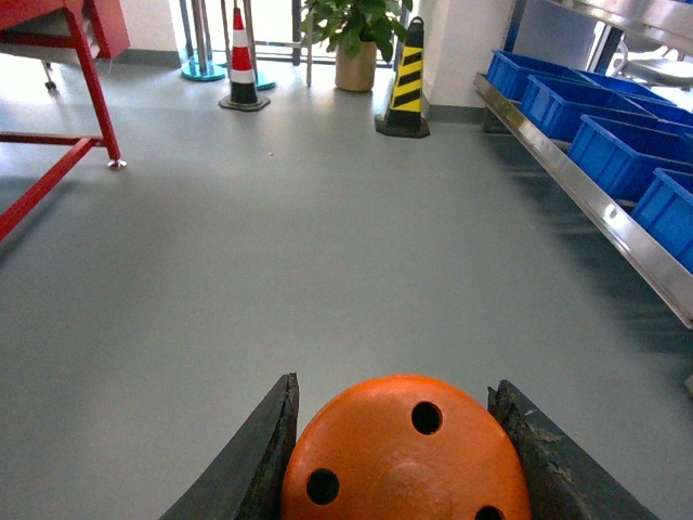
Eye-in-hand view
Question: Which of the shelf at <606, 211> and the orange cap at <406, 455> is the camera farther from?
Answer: The shelf

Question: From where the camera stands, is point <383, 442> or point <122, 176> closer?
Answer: Point <383, 442>

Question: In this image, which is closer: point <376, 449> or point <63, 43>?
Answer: Point <376, 449>

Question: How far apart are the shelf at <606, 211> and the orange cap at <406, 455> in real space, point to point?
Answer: 1670 mm

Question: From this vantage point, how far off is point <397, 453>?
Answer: 77 mm

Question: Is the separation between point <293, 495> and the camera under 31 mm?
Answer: No

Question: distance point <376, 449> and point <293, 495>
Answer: 17 mm

